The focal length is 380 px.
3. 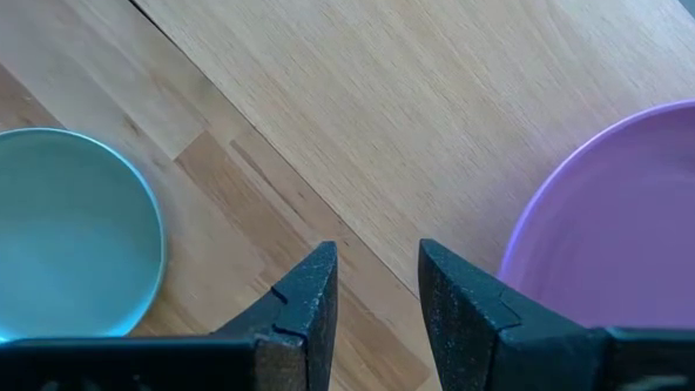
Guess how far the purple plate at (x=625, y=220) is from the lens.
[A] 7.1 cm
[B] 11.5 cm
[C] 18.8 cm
[C] 18.8 cm
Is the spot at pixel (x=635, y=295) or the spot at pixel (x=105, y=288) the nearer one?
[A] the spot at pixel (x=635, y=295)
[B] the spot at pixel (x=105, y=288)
[A] the spot at pixel (x=635, y=295)
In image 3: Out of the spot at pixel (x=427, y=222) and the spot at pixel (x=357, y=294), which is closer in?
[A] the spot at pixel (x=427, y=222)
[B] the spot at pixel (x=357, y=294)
[A] the spot at pixel (x=427, y=222)
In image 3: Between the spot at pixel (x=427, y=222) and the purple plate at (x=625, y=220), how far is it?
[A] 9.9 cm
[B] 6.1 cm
[A] 9.9 cm
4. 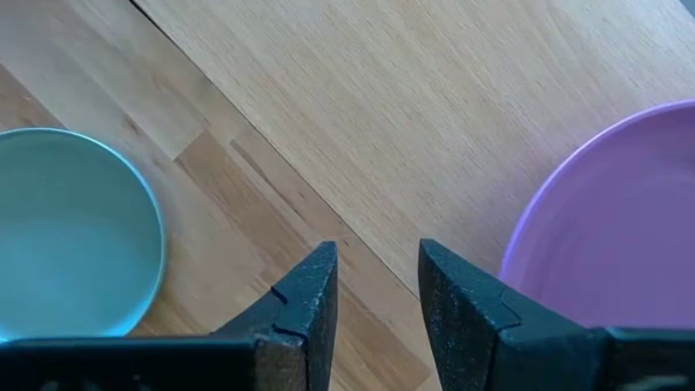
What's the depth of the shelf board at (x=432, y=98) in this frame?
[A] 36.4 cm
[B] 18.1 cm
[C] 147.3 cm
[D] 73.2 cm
[B] 18.1 cm
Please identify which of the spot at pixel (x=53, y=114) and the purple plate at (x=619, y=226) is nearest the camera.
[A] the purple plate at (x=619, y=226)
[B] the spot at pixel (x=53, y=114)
[A] the purple plate at (x=619, y=226)
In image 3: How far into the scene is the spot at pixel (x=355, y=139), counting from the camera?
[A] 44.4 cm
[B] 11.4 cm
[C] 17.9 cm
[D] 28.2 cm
[C] 17.9 cm
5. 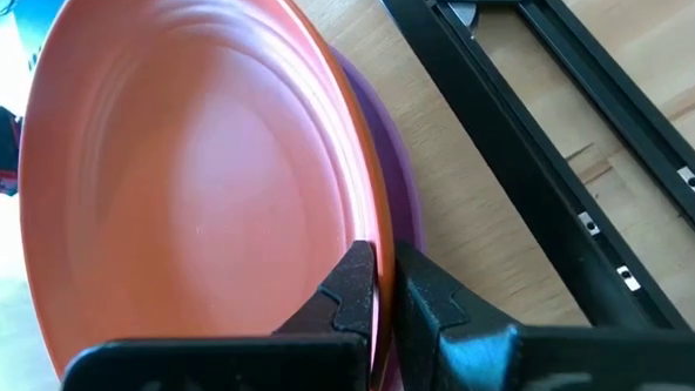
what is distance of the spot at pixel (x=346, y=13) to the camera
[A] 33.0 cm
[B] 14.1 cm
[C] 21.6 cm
[A] 33.0 cm
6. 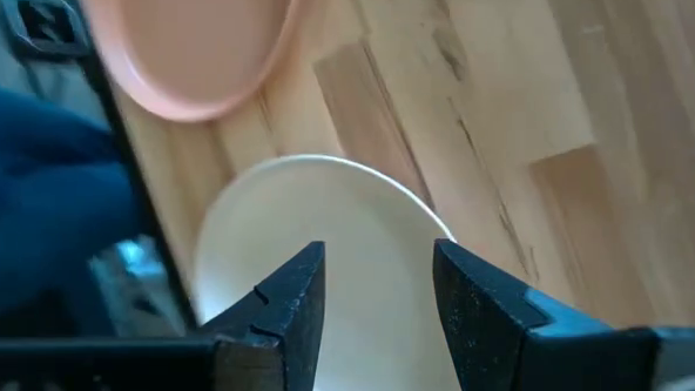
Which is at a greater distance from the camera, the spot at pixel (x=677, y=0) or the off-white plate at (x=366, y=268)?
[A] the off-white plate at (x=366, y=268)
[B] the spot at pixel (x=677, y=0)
[A] the off-white plate at (x=366, y=268)
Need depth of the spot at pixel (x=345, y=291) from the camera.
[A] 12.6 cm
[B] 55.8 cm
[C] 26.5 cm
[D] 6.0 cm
[C] 26.5 cm
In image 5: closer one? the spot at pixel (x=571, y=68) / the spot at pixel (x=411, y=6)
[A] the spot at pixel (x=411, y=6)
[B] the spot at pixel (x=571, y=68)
[B] the spot at pixel (x=571, y=68)
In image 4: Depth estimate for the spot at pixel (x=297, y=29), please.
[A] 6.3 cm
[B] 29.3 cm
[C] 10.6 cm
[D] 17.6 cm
[D] 17.6 cm
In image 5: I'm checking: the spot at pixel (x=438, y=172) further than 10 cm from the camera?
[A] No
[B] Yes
[B] Yes
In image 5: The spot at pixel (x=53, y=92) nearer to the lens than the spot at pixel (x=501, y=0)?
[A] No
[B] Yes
[B] Yes
